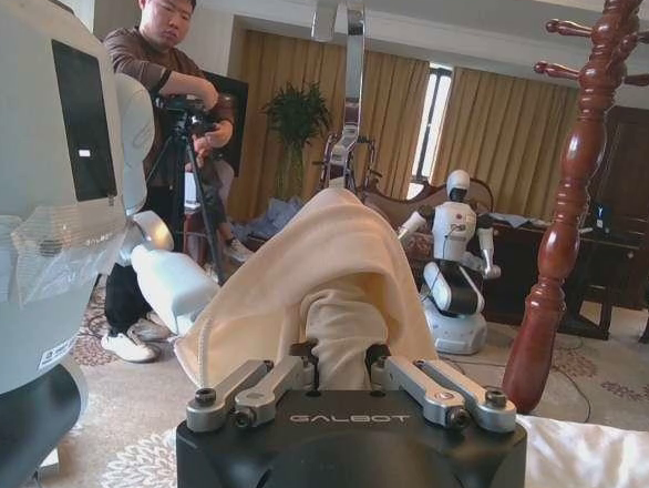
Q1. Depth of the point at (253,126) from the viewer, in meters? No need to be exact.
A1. It's about 4.77 m away.

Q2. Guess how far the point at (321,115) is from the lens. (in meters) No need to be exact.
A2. Roughly 4.46 m from the viewpoint.

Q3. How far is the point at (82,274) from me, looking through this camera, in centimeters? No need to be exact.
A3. About 43 cm.

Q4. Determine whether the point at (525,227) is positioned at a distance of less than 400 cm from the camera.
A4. Yes

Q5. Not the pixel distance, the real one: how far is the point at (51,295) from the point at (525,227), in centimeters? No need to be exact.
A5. That's roughly 337 cm.

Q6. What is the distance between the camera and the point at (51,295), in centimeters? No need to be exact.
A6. The camera is 40 cm from the point at (51,295).

